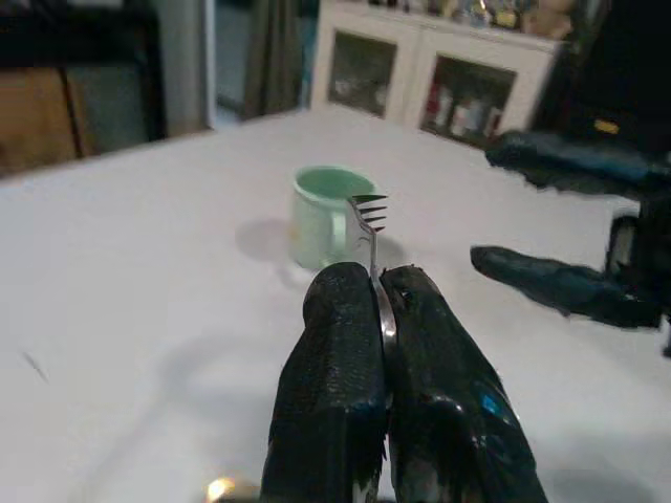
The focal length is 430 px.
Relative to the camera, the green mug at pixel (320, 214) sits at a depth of 378 millimetres.
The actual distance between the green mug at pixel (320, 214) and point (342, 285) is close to 304 millimetres.
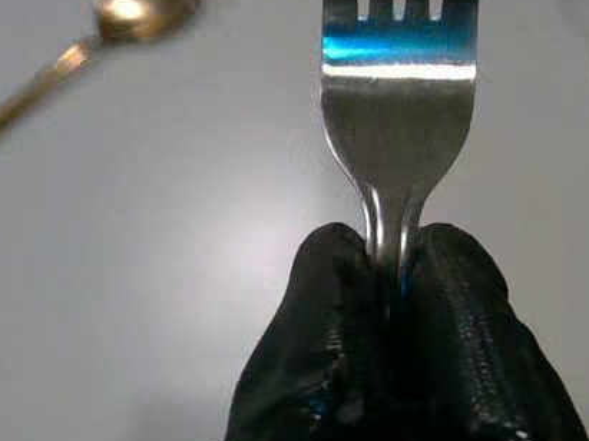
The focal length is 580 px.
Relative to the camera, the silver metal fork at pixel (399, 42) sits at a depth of 106 millimetres.
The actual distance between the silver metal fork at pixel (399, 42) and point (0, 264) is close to 154 millimetres.
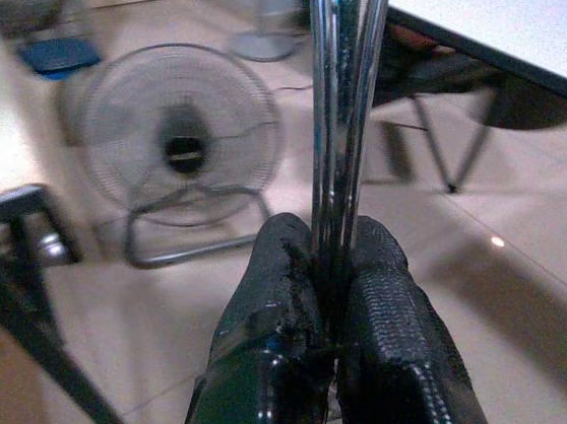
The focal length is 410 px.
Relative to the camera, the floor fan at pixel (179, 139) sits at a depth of 873 millimetres.
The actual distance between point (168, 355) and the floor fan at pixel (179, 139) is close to 456 millimetres.
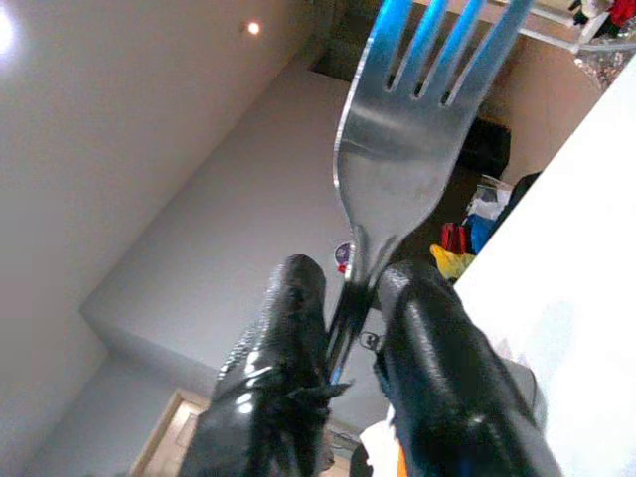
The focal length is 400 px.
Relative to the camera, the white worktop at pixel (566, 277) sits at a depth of 388 millimetres.
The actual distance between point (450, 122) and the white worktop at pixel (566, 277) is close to 363 millimetres.
